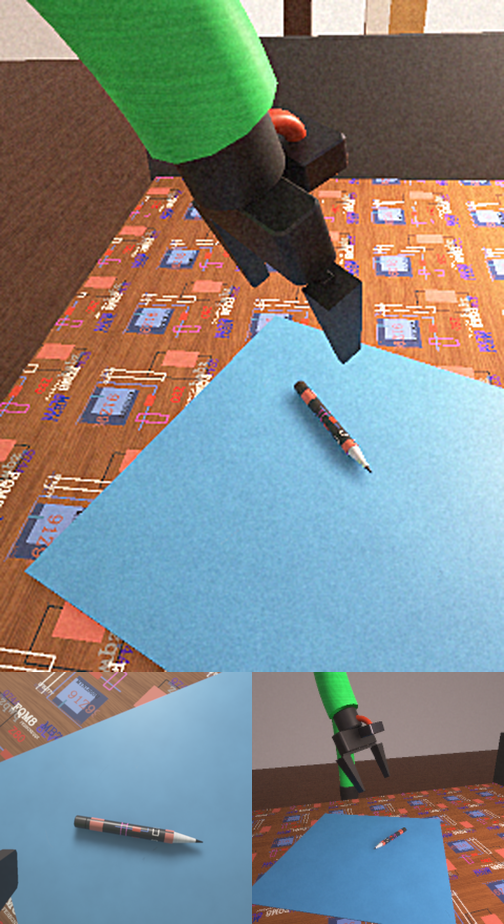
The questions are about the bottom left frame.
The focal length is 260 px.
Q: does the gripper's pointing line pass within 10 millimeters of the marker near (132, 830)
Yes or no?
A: No
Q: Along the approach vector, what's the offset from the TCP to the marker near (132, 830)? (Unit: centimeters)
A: Estimated 14.9 centimeters.
